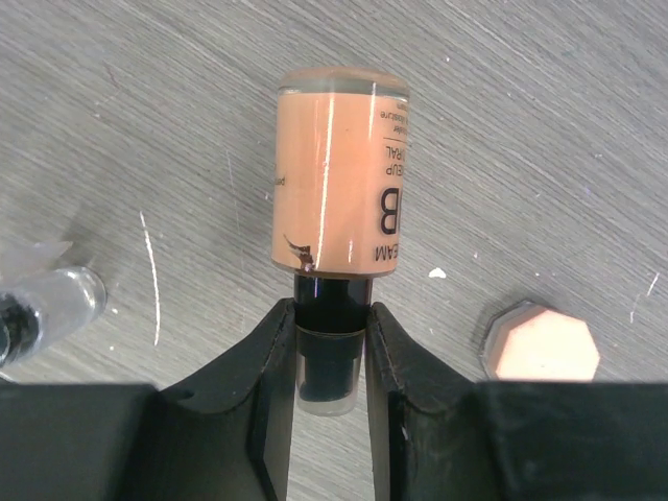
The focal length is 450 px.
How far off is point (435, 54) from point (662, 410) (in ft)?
0.91

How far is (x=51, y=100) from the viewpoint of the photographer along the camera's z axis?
9.96 inches

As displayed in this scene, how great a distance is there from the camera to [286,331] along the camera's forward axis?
0.11 m

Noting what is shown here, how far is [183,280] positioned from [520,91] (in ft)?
0.78

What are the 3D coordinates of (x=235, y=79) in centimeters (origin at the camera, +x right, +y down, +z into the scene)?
(-5.7, -9.9, 26.2)

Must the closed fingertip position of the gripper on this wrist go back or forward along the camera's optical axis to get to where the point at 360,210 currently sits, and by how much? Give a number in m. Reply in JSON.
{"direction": "back", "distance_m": 0.032}

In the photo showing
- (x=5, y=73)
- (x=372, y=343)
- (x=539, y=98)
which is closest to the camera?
(x=372, y=343)

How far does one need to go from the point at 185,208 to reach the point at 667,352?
34.0 cm

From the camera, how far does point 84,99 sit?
0.835 ft

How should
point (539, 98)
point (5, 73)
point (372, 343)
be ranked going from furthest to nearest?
point (539, 98), point (5, 73), point (372, 343)

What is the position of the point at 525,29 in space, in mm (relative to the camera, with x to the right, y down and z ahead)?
(118, -136, 277)

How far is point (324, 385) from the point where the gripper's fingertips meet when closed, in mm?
26

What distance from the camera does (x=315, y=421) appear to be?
0.29 metres

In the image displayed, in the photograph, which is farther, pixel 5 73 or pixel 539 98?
pixel 539 98

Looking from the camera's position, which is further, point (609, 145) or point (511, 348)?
point (609, 145)

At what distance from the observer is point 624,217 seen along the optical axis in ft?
0.97

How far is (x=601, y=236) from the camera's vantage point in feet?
0.97

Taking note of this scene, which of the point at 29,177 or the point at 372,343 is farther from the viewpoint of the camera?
the point at 29,177

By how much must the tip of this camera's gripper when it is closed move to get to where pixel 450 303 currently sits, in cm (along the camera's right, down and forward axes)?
(7.7, 1.4, 14.1)

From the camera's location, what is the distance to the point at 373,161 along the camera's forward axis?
4.57 inches

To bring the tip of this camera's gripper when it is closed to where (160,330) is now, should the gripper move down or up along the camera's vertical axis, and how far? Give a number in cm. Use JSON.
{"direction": "down", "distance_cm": 2.8}

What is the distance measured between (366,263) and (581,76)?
249 millimetres

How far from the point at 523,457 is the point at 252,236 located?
0.820 ft

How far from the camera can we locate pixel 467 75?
276mm

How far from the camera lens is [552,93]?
0.28 m

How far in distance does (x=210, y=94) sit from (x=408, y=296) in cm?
17.1

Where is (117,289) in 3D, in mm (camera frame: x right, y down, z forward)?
(-128, 23, 268)
